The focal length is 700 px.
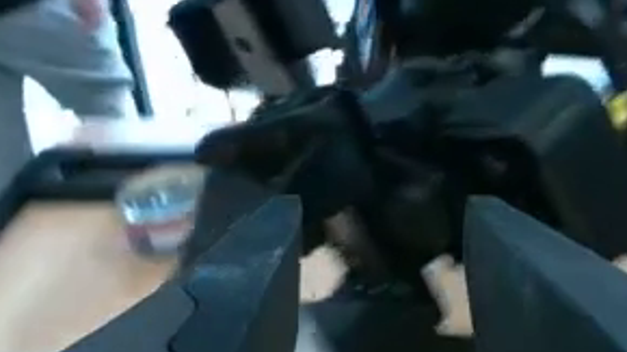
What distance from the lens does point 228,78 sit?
23.6cm

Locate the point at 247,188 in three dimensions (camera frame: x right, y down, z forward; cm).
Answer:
(-2.1, 0.4, 22.1)

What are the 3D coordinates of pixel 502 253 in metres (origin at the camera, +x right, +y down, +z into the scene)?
(0.023, 0.009, 0.087)

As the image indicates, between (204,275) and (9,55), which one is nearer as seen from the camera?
(204,275)

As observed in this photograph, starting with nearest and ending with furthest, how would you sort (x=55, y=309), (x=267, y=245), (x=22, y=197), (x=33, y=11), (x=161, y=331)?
(x=161, y=331) < (x=267, y=245) < (x=55, y=309) < (x=22, y=197) < (x=33, y=11)

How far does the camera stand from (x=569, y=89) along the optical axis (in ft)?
0.679

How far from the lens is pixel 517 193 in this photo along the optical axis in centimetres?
20.5

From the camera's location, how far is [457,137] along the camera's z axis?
216mm

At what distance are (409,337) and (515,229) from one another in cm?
13.7

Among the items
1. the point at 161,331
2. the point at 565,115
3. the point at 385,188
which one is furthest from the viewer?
the point at 385,188

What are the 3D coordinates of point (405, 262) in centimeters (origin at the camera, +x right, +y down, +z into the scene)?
(3.0, 2.8, 23.5)

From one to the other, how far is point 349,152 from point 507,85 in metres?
0.063

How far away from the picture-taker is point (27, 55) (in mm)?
1247

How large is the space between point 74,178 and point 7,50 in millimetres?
633

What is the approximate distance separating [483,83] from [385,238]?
6.6 centimetres

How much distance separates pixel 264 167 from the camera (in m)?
0.218

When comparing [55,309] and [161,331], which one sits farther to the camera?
[55,309]

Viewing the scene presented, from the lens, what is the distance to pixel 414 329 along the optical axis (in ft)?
0.725

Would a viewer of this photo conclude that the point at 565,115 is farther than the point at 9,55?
No

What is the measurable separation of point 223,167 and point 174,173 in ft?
1.468

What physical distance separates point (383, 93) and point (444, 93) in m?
0.021

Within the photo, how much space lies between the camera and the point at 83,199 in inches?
27.69

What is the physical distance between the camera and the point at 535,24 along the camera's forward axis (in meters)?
0.257
